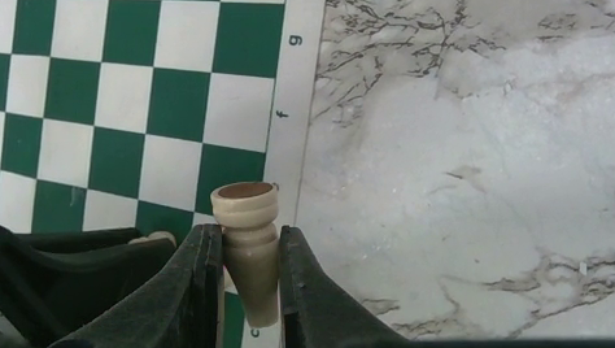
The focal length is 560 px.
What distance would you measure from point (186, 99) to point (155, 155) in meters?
0.04

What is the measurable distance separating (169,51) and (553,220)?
0.21 meters

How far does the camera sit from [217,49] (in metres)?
0.29

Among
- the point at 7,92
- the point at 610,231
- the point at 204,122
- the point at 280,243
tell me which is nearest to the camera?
the point at 280,243

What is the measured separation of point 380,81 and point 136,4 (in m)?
0.15

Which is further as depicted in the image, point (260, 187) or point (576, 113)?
point (576, 113)

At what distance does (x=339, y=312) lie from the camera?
0.09 m

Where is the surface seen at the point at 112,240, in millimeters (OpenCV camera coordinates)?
(-98, 33, 277)

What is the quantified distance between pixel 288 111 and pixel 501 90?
98 millimetres

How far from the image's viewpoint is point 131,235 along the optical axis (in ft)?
0.95

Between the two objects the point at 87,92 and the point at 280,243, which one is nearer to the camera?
the point at 280,243

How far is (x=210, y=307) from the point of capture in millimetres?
103

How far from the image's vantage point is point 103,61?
317 mm

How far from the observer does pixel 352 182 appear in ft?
0.88

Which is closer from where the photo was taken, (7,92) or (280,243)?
(280,243)

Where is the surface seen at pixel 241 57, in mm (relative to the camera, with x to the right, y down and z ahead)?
(-34, -59, 286)

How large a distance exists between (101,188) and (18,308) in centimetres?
13.8

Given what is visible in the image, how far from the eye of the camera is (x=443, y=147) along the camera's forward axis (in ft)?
0.83

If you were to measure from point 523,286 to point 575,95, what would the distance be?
8.2cm

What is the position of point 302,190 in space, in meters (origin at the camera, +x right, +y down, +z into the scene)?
(-0.003, 0.008, 0.277)

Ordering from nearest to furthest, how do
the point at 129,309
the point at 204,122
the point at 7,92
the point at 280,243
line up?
1. the point at 129,309
2. the point at 280,243
3. the point at 204,122
4. the point at 7,92

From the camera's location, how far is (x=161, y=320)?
83mm

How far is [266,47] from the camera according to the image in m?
0.28
